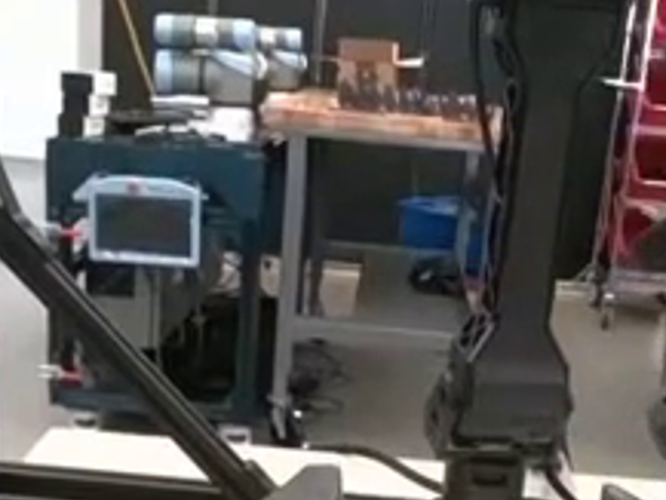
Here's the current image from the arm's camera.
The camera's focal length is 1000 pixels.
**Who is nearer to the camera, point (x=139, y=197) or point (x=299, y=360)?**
point (x=139, y=197)

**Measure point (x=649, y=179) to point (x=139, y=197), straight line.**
2.03 meters

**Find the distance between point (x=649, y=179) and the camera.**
3.67 meters

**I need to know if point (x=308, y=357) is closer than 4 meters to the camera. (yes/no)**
yes

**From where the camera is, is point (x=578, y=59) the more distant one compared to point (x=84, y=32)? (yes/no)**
no

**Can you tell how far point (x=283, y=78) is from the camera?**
2.88 meters

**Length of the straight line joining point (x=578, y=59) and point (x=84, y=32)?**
3.79 meters

